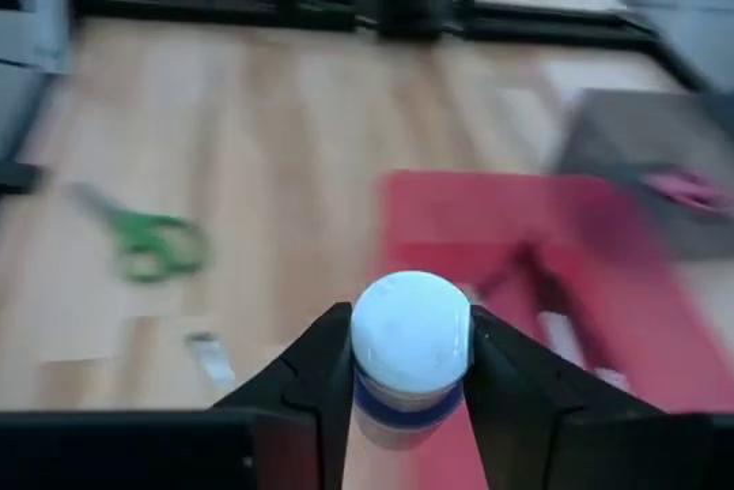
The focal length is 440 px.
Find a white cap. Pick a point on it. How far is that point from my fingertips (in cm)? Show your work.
Where the fingertips would meet: at (409, 323), depth ≈ 10.9 cm
White cap: at (412, 308), depth ≈ 9.1 cm
Ahead = object depth - fingertip depth = 9.1 - 10.9 = -1.8 cm
Right of the fingertips ≈ -0.1 cm
Down from the fingertips ≈ -0.6 cm
Distance = √(ahead² + right² + down²) = √((-1.8)² + (-0.1)² + (-0.6)²) = 1.9 cm
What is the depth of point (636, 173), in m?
0.444
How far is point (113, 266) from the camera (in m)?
0.302
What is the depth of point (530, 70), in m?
0.549
